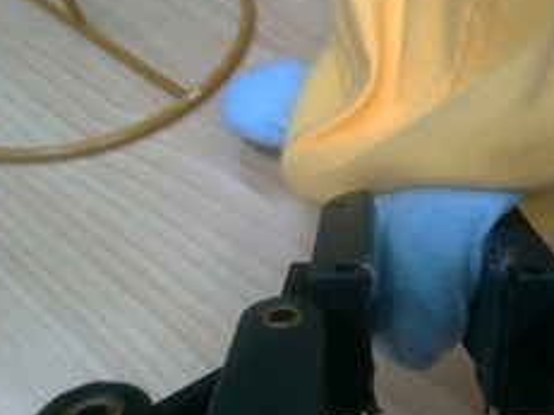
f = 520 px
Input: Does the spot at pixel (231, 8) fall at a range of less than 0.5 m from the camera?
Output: Yes
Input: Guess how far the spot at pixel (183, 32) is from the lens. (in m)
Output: 0.258 m
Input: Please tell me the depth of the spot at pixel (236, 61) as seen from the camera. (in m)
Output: 0.242 m
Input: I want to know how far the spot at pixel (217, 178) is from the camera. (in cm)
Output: 20.6 cm
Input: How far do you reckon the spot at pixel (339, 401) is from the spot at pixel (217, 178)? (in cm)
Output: 13.7 cm
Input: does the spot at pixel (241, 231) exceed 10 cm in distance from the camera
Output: Yes
